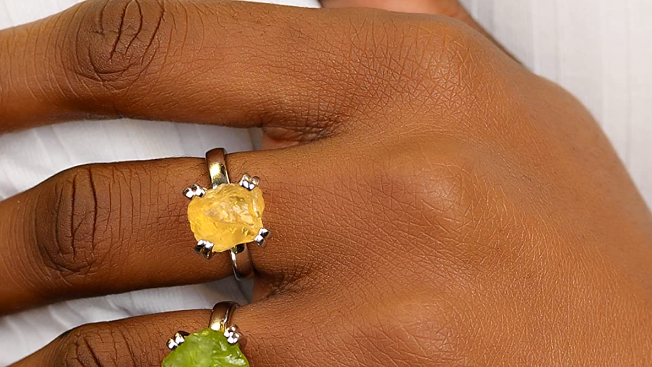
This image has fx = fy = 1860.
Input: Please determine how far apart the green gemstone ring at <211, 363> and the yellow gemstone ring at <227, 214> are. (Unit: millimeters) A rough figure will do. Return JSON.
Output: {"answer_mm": 22}
